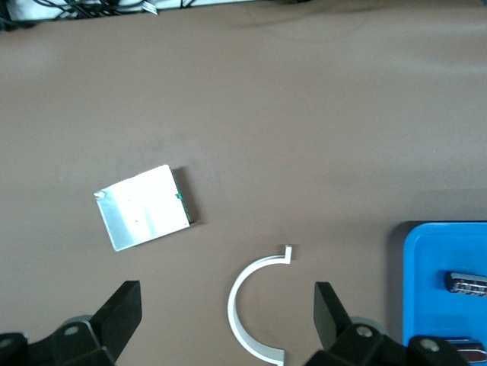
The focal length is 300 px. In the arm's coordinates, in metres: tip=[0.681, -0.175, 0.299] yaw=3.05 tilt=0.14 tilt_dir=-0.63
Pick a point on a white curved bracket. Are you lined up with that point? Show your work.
White curved bracket: pixel (271, 354)
Spot straight below the gripper: (263, 222)
Error right in the image: about 0.009 m
Error up in the image: about -0.205 m
Image right, in the arm's axes = (cos(yaw), sin(yaw)) = (cos(3.05), sin(3.05)) = (-0.996, 0.091)
Image up, in the arm's axes = (-sin(yaw), cos(yaw)) = (-0.091, -0.996)
Move = error right * image right + error up * image up = 0.009 * (-0.996, 0.091) + (-0.205) * (-0.091, -0.996) = (0.010, 0.205) m
Target = tip + move = (0.681, -0.175) + (0.010, 0.205) = (0.691, 0.030) m
Length of the move = sqrt(0.010^2 + 0.205^2) = 0.205 m
Lined up (within 0.02 m)? 0.205 >= 0.02, so no
